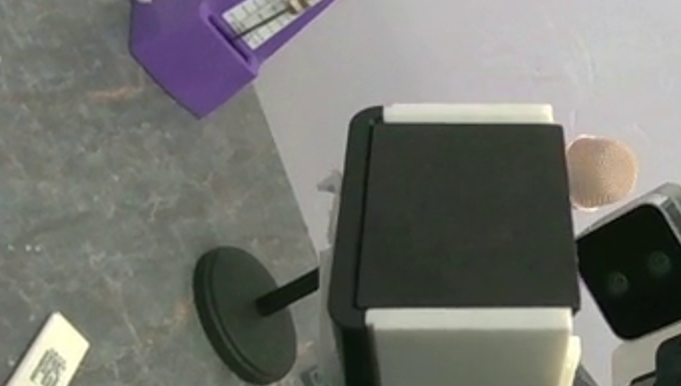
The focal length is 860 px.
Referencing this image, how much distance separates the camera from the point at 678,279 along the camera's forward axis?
0.27 m

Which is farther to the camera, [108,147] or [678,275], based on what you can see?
[108,147]

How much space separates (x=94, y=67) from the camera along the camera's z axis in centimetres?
68.3

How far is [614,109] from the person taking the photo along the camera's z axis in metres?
0.83

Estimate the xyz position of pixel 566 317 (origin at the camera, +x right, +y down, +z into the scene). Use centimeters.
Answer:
(2.1, 1.1, 7.7)

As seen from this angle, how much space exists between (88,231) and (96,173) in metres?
0.06

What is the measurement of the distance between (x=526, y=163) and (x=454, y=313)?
1.9cm

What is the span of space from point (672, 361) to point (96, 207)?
0.44 m

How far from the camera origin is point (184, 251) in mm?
676

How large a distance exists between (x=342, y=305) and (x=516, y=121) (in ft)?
0.09

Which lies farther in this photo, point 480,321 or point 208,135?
point 208,135

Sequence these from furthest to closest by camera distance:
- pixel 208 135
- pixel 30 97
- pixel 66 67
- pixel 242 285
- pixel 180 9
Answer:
pixel 208 135
pixel 180 9
pixel 242 285
pixel 66 67
pixel 30 97

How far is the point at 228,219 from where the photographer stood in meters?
0.76

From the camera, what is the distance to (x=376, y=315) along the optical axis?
8.0cm

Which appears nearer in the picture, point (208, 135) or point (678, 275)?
point (678, 275)

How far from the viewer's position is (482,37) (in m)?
0.89

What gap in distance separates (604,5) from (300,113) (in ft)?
1.12

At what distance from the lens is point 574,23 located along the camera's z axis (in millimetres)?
854

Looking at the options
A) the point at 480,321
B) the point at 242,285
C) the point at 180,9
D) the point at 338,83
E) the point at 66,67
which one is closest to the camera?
the point at 480,321

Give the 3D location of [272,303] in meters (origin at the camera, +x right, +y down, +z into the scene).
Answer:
(-0.051, 0.087, 0.688)

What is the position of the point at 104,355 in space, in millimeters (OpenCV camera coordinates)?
(-140, 99, 542)

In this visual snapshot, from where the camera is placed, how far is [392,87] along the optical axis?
92.2cm
